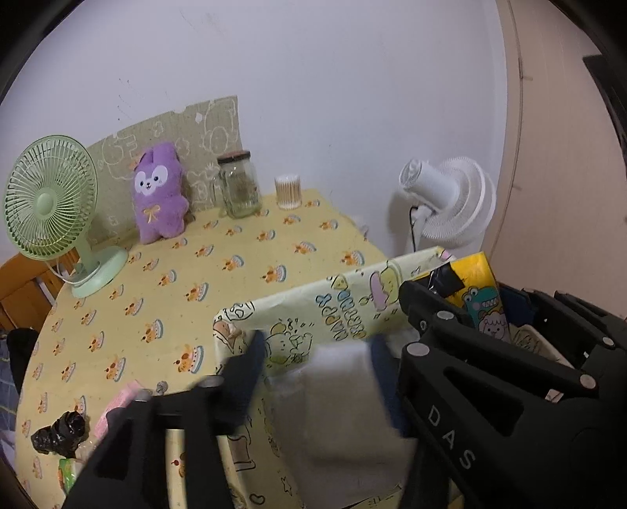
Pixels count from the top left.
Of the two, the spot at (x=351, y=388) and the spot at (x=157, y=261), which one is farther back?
I think the spot at (x=157, y=261).
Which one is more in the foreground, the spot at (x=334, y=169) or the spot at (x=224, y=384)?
The spot at (x=224, y=384), by the look of it.
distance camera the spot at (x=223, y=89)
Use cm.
It's about 40.9 centimeters away.
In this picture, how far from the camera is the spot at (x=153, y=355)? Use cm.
The depth is 23.0 centimeters.
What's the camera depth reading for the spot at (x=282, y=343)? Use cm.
17.7 centimeters.
